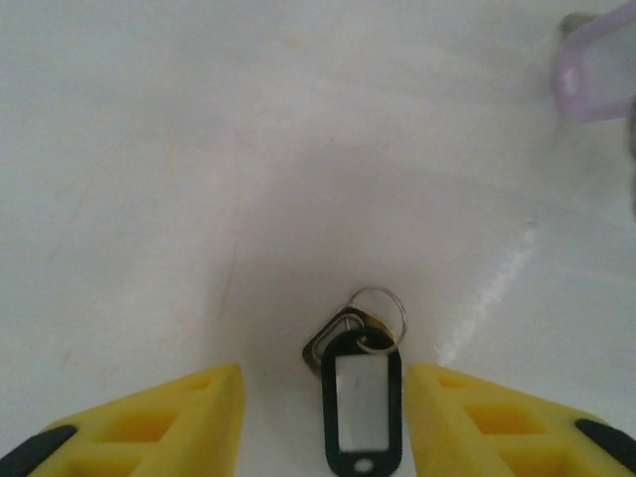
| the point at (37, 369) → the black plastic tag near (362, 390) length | 3.7 inches. |
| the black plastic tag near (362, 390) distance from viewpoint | 4.4 inches. |
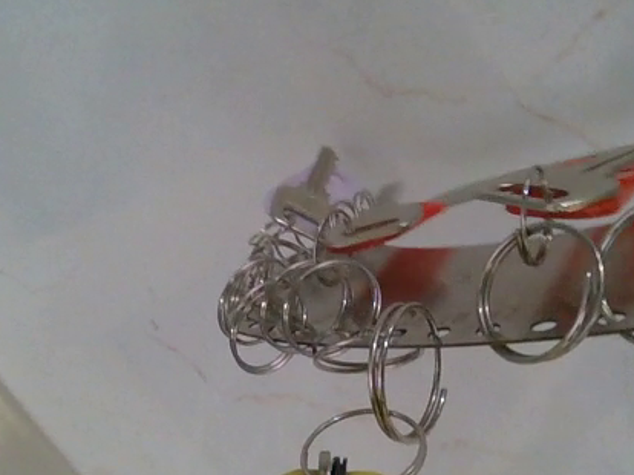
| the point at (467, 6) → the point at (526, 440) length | 7.1 inches. |
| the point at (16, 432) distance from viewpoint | 20.7 inches. |
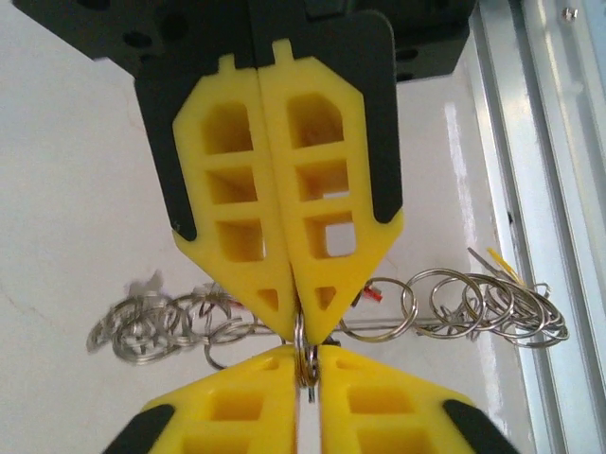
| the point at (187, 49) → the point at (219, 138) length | 0.7 inches. |
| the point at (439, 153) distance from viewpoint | 10.6 inches. |
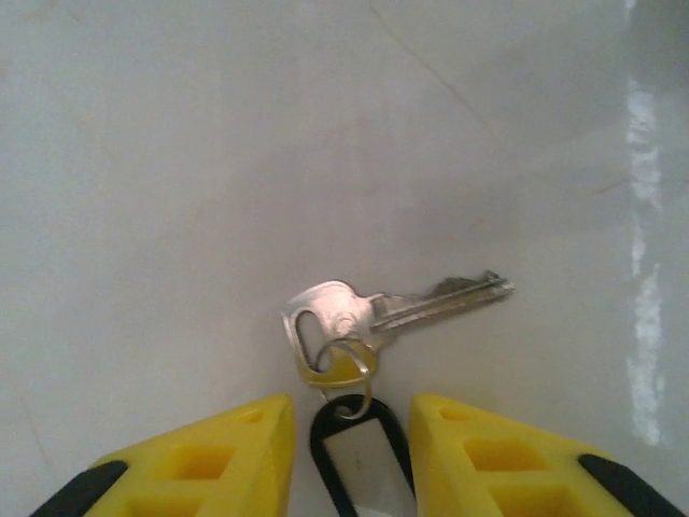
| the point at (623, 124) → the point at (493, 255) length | 1.4 inches. |
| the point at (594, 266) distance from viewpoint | 3.4 inches. |
